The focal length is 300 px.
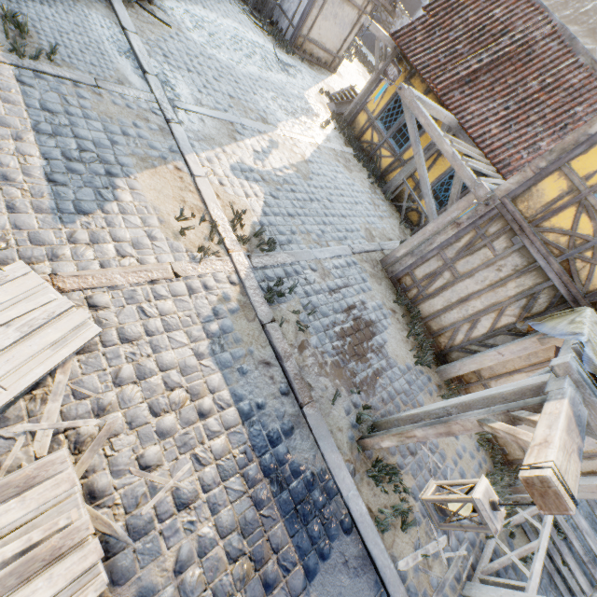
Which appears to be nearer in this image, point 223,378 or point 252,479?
point 252,479

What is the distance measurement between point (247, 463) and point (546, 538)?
5.26m

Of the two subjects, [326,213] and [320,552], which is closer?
[320,552]

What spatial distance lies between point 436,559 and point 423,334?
4165mm

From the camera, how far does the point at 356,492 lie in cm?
441

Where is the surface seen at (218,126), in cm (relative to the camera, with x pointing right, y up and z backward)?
(-187, 404, -702)

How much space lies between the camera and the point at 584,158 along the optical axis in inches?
198

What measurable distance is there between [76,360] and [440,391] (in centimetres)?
692

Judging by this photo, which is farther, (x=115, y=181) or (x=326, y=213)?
(x=326, y=213)

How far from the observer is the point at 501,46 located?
865cm

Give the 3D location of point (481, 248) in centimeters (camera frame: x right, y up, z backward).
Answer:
(391, 107, -638)

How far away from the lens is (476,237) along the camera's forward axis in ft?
20.9

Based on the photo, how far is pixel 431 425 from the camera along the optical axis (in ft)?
12.8

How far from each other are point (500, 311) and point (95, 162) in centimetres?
800

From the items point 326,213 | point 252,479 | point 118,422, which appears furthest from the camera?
point 326,213

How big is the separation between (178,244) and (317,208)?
13.3ft

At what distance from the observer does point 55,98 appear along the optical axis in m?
4.85

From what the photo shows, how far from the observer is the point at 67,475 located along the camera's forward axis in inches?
106

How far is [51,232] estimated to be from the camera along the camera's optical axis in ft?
12.6

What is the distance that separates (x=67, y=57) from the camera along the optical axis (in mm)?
5461

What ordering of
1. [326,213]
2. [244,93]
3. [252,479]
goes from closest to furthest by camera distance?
[252,479] < [326,213] < [244,93]

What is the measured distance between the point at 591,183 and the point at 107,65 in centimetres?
919

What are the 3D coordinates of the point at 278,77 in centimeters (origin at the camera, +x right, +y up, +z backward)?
(-70, 769, -1040)
